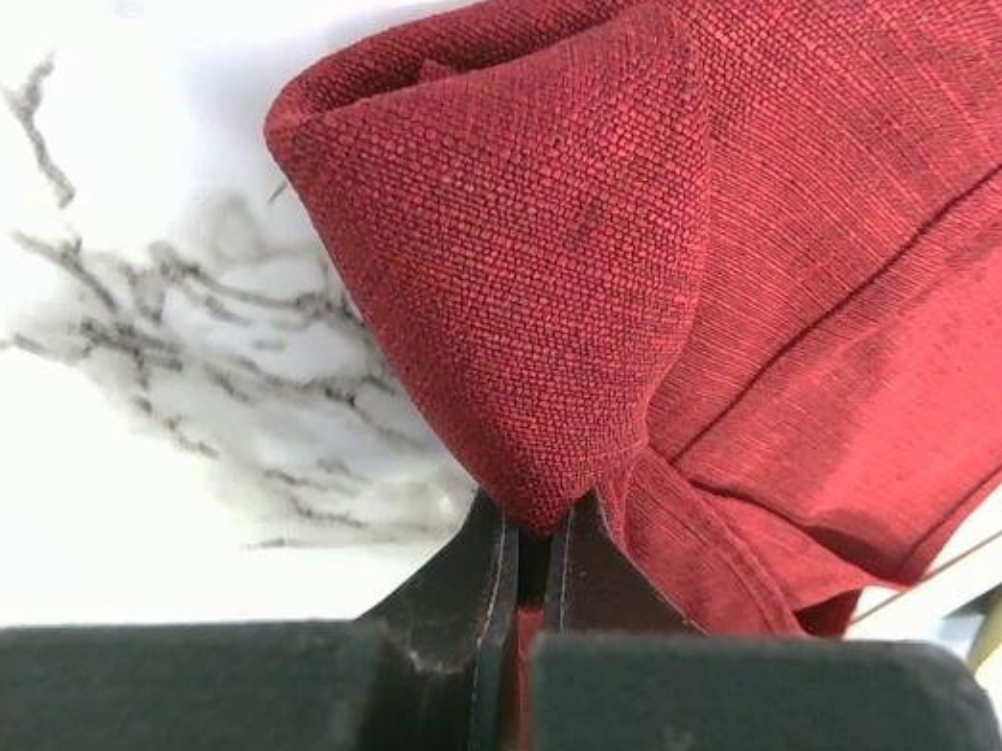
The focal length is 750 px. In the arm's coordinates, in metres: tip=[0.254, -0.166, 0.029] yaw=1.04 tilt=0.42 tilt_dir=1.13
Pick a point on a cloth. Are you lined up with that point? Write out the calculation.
Cloth: at (751, 244)
Going straight down, the gripper lands at: (520, 440)
Gap right in the picture ≈ 0.047 m
Gap up in the picture ≈ 0.039 m
Picture right, in the arm's axes = (cos(yaw), sin(yaw)) = (cos(1.04), sin(1.04)) = (0.506, 0.862)
Picture up, in the arm's axes = (-sin(yaw), cos(yaw)) = (-0.862, 0.506)
Move = gap right · picture right + gap up · picture up = 0.047 · (0.506, 0.862) + 0.039 · (-0.862, 0.506) = (-0.010, 0.060) m
New position = tip + move = (0.254, -0.166) + (-0.010, 0.060) = (0.244, -0.106) m
Length of the move = √((-0.010)² + 0.060²) = 0.061 m
Lined up (within 0.02 m)? 0.061 ≥ 0.02, so no
